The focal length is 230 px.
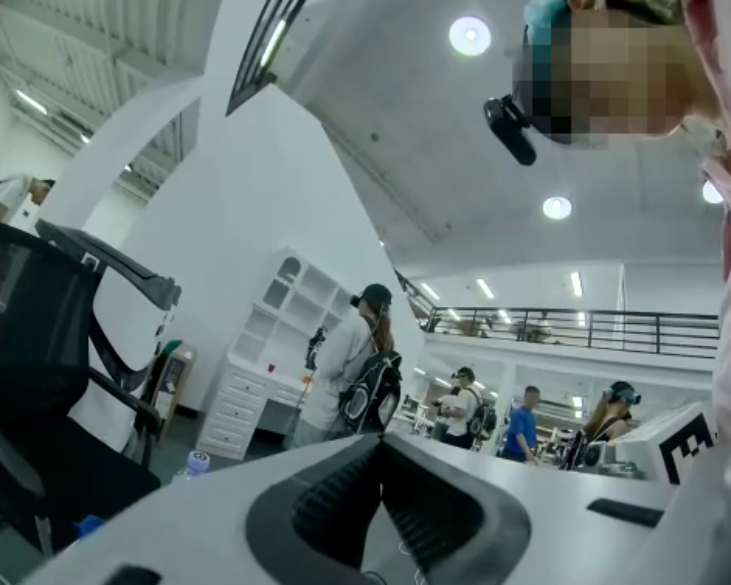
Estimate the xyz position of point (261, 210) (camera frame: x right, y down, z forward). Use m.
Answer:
(-1.040, -0.841, 2.227)

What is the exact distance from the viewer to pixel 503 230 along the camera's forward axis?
5.666 metres

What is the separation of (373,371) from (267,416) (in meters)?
1.773

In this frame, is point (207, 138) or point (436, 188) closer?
point (207, 138)

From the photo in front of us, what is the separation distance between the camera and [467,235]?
21.338ft

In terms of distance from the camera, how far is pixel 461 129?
13.502 feet

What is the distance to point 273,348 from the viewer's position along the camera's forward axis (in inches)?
83.28

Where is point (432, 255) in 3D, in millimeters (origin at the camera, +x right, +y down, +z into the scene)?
(2208, -1269, 7613)

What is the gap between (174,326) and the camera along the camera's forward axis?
1.711 metres

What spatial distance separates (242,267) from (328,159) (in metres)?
1.683

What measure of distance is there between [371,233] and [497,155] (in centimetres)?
358.6

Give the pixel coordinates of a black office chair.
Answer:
[38,377]

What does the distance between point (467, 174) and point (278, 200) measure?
178.38 inches

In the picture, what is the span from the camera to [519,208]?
492.0 centimetres

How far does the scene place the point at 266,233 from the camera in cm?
224.9

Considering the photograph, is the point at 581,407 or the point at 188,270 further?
the point at 581,407

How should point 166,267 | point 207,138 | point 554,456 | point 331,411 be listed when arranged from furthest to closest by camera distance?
1. point 554,456
2. point 207,138
3. point 166,267
4. point 331,411

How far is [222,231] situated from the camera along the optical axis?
200.6cm
